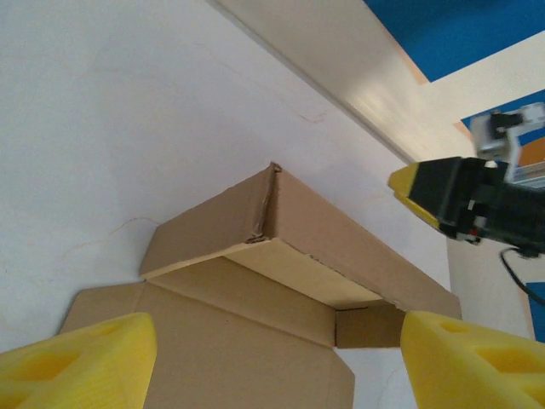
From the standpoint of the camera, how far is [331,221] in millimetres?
227

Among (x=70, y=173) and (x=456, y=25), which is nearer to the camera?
(x=70, y=173)

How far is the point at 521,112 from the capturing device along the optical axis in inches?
12.07

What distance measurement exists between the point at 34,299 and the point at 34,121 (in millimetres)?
136

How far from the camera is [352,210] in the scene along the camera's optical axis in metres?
0.540

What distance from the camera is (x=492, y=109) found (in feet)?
1.915

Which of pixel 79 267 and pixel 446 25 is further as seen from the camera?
pixel 446 25

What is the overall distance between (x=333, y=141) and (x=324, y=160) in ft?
0.165

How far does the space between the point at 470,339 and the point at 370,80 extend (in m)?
0.549

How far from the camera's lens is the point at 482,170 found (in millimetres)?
291

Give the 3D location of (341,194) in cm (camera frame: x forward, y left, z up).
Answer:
(52.5, -10.6, 1.5)

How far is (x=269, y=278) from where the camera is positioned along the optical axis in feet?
1.270

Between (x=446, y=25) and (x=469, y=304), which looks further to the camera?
(x=469, y=304)

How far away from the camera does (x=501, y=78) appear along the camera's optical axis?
0.522m

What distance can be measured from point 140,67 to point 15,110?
121 mm

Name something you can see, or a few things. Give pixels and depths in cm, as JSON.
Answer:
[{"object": "box", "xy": [255, 298], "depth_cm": 37.0}]

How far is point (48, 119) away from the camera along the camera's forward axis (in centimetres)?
26.7

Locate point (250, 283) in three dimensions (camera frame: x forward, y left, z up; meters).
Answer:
(0.371, 0.025, -0.088)
